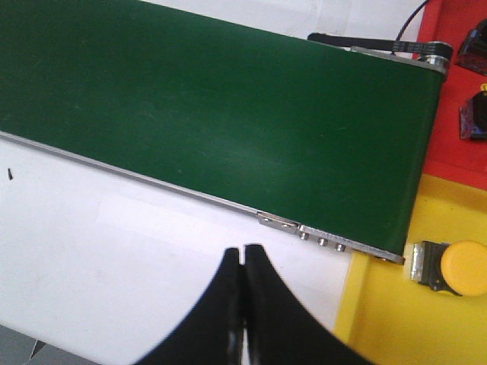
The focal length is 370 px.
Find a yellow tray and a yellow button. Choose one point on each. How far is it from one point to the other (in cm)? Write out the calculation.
Yellow tray: pixel (398, 322), depth ≈ 32.1 cm
Yellow button: pixel (464, 260), depth ≈ 25.6 cm
Difference in the image plane ≈ 7.1 cm
Depth difference = 32.1 - 25.6 = 6.5 cm
Distance = √(difference in the image plane² + depth difference²) = √(7.1² + 6.5²) = 9.6 cm
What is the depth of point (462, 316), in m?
0.32
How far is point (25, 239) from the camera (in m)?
0.37
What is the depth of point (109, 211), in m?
0.37
